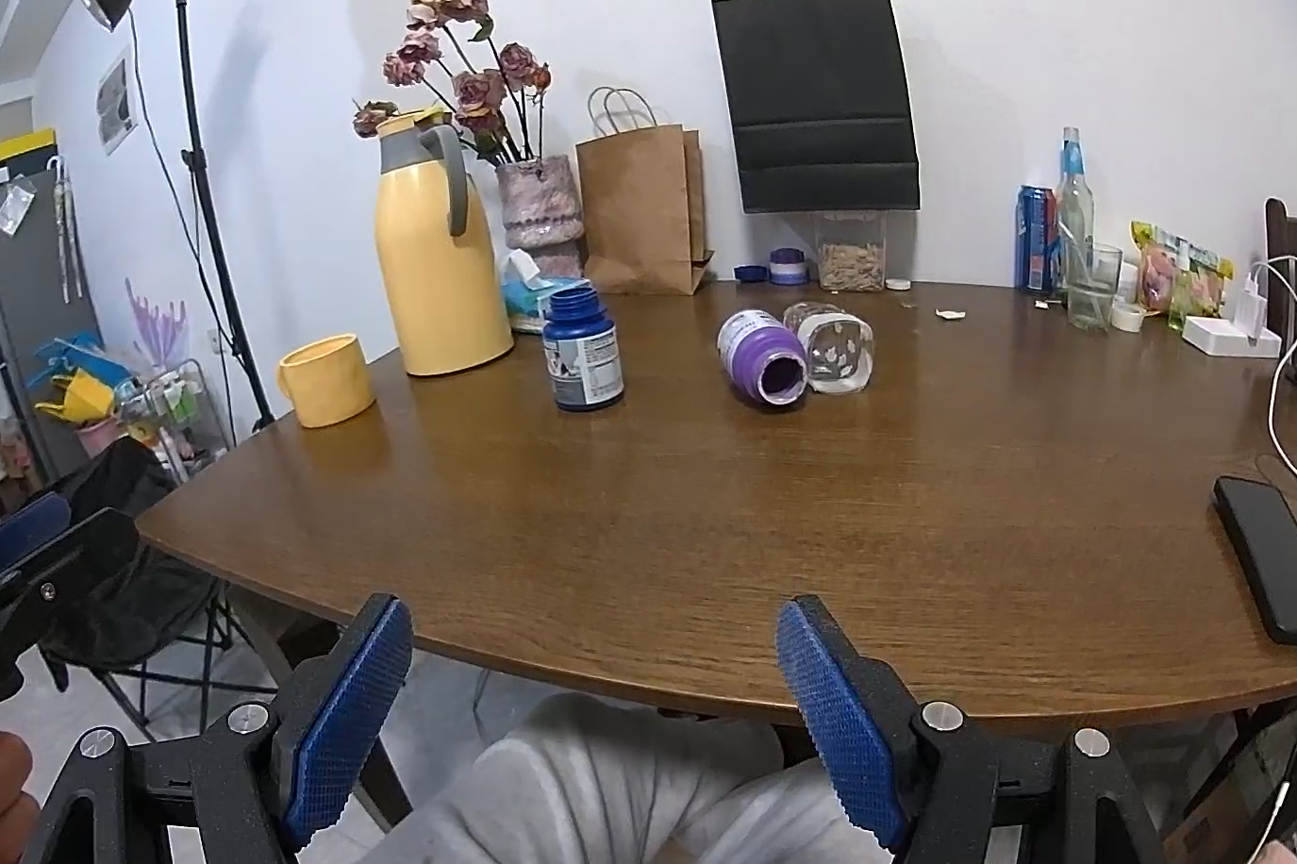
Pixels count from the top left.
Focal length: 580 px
Which is more likely to get stuck when fed through a small hole, the blue bottle near (579,332) or the black paper bag near (815,77)?
Answer: the black paper bag
To check whether a tray fits between them, you run a ruler from the yellow mug near (327,384) toward the purple bottle near (762,354). Which way in the picture does it point, left or right?
Answer: right
In the camera image, which way does the gripper travel when it goes straight from the yellow mug near (327,384) over to the purple bottle near (762,354): right or left?
Answer: right
Which would more easily pass through a narrow gap, the black paper bag near (815,77) or the purple bottle near (762,354)?
Answer: the purple bottle
